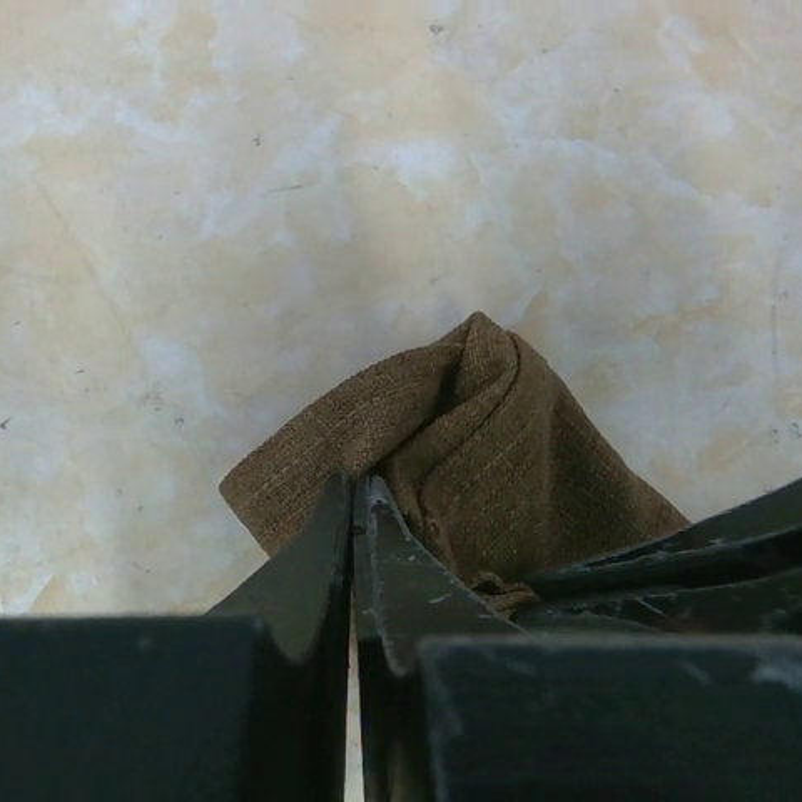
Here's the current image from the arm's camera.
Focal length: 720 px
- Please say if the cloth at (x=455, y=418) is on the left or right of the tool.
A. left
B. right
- B
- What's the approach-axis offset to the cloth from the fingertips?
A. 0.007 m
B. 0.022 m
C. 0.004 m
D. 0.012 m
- B
